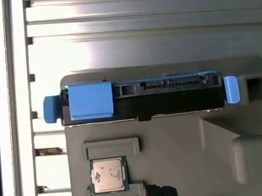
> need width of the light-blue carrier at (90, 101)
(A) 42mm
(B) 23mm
(B)
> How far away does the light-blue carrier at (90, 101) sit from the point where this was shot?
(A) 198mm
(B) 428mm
(A)
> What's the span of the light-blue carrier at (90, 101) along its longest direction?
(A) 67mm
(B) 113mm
(B)
